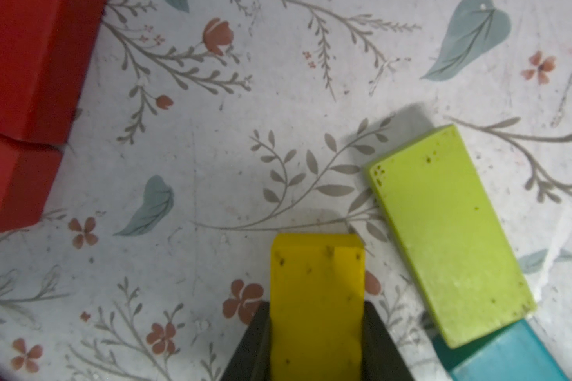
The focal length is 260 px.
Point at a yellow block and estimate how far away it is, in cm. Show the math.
Location: (316, 262)
Edges: (270, 317), (362, 319)
Apparent span = √((362 − 270)² + (319 − 317)²) = 92 px
Physical span ≈ 2.8 cm
Distance from the camera = focal length × physical span ÷ apparent span = 260 × 2.8 ÷ 92 = 7.9 cm
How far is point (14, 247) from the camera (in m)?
0.10
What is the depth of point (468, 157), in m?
0.08
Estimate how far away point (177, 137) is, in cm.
9.9
